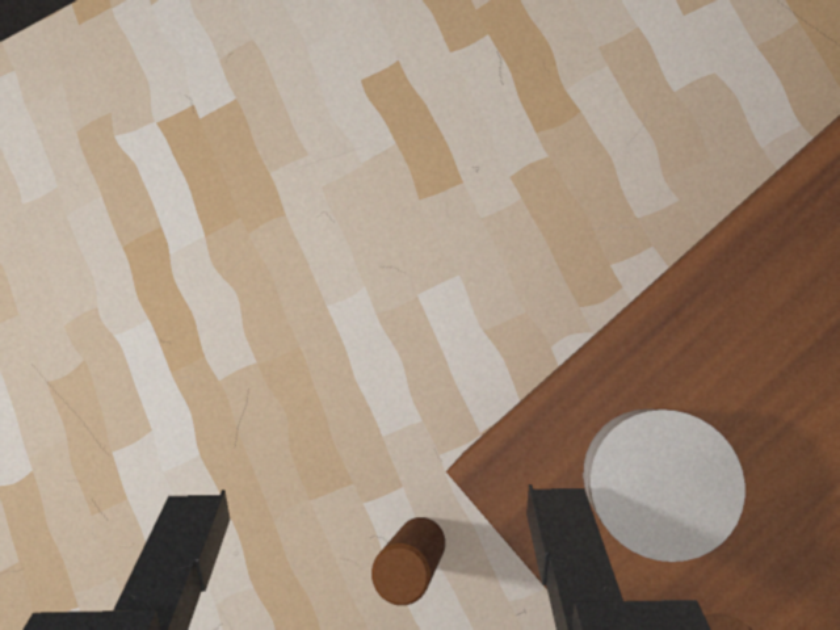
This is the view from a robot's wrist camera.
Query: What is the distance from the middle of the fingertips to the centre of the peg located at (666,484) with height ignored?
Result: 67 millimeters
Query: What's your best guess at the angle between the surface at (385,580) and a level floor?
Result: 0°
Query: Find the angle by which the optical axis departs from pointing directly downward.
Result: 11°
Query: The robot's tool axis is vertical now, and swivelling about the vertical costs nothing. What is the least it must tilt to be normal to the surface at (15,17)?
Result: 90°
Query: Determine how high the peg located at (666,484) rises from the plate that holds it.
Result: 16 millimeters
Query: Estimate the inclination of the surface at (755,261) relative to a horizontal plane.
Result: 0°
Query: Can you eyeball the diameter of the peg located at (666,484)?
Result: 34 millimeters
